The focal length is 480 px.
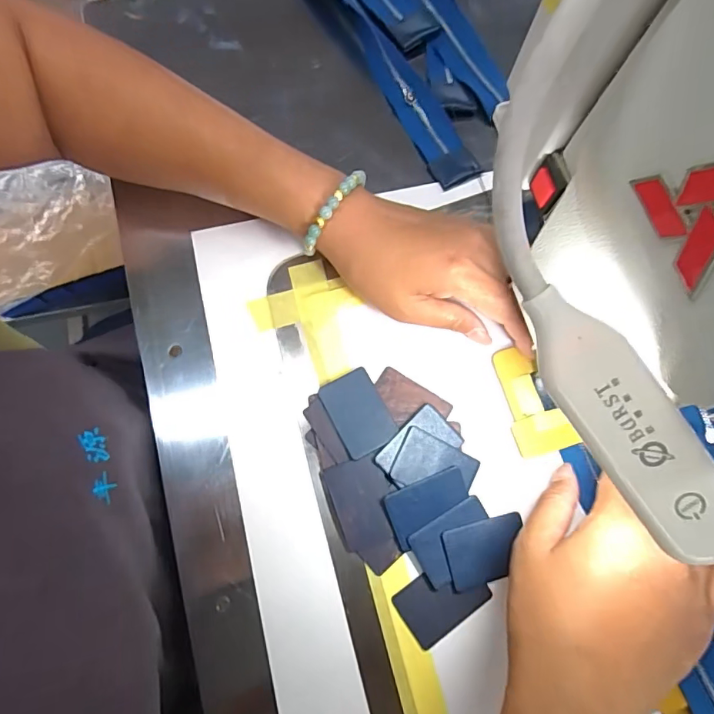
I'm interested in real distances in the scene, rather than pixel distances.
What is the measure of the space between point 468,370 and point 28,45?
0.325 metres

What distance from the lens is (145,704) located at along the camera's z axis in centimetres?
22.9

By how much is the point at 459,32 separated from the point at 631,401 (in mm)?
359

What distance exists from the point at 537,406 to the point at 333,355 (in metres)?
0.137

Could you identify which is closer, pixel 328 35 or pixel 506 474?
pixel 506 474

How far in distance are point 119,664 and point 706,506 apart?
0.247 metres

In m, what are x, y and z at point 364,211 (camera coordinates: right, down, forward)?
(0.004, -0.089, 0.291)

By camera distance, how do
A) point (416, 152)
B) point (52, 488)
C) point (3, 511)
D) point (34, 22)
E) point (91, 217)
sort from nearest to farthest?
point (3, 511), point (52, 488), point (34, 22), point (416, 152), point (91, 217)

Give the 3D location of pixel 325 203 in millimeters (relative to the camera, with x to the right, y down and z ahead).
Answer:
(-18, -91, 283)

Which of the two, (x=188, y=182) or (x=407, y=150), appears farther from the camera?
(x=407, y=150)

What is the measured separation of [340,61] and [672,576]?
0.408 meters

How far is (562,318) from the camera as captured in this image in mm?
148

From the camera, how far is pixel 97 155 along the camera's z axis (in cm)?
31.0

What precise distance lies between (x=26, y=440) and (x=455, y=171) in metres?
0.316

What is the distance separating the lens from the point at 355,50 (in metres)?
0.386

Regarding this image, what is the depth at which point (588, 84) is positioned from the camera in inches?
6.45

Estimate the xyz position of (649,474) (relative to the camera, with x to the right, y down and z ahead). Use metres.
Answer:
(0.094, 0.038, 0.154)

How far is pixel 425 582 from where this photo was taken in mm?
287

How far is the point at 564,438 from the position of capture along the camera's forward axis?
303 mm

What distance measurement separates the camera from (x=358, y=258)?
0.952 feet

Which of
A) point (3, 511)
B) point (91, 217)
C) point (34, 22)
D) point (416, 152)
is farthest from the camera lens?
point (91, 217)

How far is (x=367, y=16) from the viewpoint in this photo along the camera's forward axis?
0.379 metres

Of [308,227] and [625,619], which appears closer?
[625,619]
